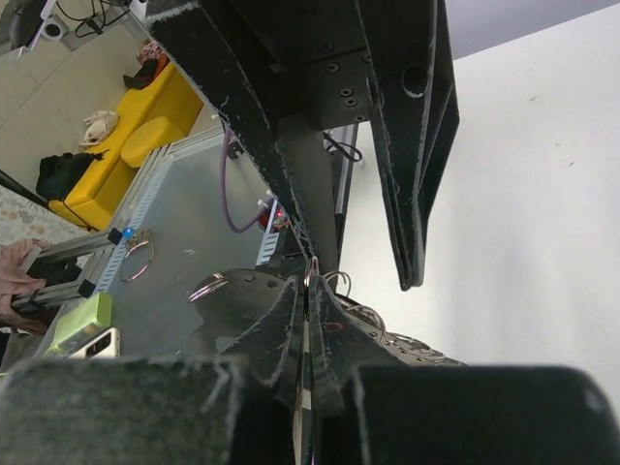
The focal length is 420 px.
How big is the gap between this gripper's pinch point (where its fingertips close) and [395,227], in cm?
3.9

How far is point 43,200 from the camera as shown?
2376mm

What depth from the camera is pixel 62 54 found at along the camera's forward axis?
265.4 cm

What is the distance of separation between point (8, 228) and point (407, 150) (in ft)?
8.474

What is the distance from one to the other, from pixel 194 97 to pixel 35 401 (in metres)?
3.231

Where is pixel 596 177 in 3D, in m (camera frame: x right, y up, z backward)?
(0.299, 0.057, -0.433)

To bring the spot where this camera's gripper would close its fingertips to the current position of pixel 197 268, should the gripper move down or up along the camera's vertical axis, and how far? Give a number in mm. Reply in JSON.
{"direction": "down", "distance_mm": 39}

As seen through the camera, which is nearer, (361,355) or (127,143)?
(361,355)

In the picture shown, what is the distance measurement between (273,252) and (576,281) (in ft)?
1.209

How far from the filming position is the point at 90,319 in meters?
0.670

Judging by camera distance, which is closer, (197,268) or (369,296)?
(369,296)

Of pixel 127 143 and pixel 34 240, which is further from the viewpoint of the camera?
pixel 127 143

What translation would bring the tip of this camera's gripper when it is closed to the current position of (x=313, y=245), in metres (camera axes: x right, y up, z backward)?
(0.002, 0.014, -0.020)

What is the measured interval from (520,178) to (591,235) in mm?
106

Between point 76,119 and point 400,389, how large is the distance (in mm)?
3134

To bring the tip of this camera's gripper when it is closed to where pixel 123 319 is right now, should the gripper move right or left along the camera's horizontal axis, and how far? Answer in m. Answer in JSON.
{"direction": "left", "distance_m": 0.302}

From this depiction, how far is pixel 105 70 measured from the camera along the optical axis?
9.604 ft

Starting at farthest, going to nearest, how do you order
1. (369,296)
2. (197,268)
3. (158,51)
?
1. (158,51)
2. (197,268)
3. (369,296)

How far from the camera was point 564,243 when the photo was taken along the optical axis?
0.406m

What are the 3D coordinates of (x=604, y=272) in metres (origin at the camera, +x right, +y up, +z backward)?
(0.265, -0.036, -0.371)

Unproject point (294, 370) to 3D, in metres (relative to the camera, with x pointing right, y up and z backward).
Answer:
(-0.003, -0.024, -0.072)

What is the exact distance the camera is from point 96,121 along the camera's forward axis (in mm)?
2700

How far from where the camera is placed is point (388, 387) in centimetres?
3.2

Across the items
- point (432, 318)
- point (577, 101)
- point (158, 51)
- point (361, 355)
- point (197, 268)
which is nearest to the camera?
point (361, 355)

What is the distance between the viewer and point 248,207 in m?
0.703

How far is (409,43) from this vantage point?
114mm

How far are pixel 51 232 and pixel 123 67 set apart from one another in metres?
1.401
